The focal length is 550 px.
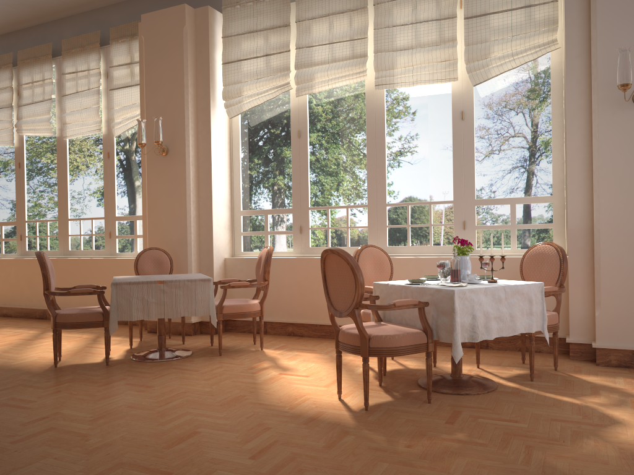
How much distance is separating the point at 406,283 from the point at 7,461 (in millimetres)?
2330

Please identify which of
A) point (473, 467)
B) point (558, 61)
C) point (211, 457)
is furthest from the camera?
point (558, 61)

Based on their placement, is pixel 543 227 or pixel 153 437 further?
pixel 543 227

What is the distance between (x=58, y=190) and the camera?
7245 millimetres

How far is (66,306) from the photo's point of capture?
23.0 ft

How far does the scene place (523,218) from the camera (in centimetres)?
476

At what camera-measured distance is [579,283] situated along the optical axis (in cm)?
425

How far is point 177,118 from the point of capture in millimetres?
5747

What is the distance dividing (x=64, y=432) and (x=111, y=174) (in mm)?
4572

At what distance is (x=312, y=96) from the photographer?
18.5 feet

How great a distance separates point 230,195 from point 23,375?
9.02 feet

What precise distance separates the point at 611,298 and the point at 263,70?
383 cm

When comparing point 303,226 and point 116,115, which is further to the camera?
point 116,115

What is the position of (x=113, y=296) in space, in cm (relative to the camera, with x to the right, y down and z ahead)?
(-157, 41, 424)

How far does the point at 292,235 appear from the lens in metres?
5.75

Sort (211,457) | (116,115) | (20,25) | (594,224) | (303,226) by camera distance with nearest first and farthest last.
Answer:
(211,457)
(594,224)
(303,226)
(116,115)
(20,25)

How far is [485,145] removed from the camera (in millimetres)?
4895

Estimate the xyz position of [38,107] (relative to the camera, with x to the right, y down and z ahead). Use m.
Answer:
(-3.71, -1.82, 7.31)

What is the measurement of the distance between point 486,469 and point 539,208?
297 centimetres

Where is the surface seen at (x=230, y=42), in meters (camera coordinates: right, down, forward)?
(-0.91, -2.13, 5.82)

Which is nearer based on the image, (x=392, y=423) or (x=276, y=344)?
(x=392, y=423)

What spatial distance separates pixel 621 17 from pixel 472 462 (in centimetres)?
341

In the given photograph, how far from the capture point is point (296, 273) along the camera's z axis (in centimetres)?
556
